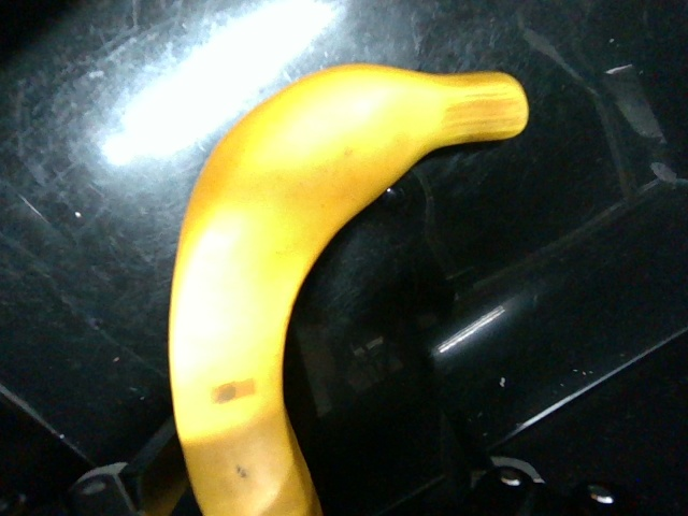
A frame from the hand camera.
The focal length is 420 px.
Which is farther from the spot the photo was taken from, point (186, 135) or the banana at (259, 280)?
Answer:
Point (186, 135)
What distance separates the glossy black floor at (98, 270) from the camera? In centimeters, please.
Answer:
13.6cm
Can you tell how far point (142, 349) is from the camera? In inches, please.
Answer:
5.7in
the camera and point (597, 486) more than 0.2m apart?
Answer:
No
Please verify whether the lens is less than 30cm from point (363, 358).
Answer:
Yes
